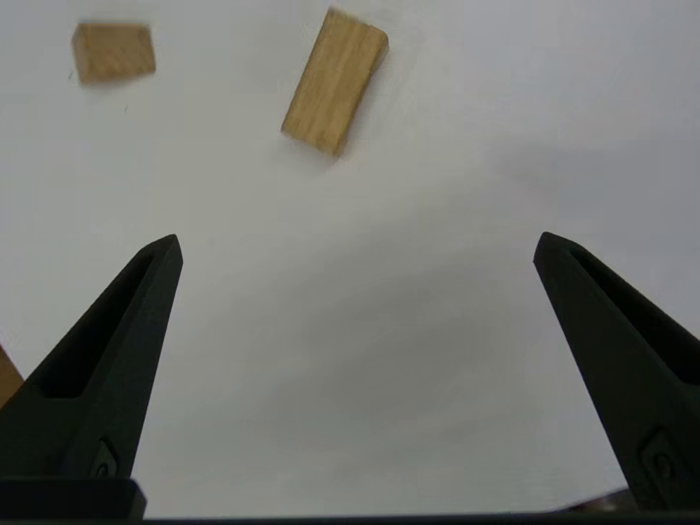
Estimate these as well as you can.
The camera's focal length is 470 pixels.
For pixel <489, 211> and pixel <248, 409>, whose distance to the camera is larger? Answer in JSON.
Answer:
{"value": "pixel <248, 409>"}
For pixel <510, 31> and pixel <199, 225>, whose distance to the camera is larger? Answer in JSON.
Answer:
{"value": "pixel <199, 225>"}
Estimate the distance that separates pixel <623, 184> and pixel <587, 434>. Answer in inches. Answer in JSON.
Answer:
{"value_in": 5.5}
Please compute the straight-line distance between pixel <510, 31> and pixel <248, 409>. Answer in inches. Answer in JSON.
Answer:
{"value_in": 10.1}
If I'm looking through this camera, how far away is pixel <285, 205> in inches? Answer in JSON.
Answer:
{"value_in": 10.3}
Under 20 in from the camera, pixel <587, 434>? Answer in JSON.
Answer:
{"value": true}
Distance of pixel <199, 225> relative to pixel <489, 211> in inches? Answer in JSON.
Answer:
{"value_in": 6.4}
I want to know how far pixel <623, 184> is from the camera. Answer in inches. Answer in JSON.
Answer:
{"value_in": 9.5}
